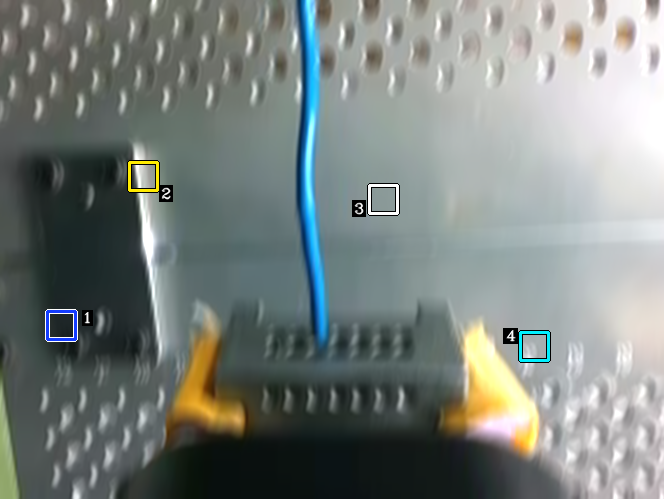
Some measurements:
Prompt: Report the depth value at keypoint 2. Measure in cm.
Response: Keypoint 2 sits 31.8cm from the camera.

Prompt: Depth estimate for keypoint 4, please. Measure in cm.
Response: Keypoint 4 appears at a camera distance of 30.9cm.

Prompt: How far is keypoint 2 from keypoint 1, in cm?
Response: In the real scene, keypoint 2 and keypoint 1 are separated by 8.3cm, point to point.

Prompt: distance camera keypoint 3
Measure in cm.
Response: The range from the camera to keypoint 3 is 30.6cm.

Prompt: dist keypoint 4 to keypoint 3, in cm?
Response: The vector from keypoint 4 to keypoint 3 has a length of 9.3cm.

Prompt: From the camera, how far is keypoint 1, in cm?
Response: The estimated depth of keypoint 1 from the camera is 33.3cm.

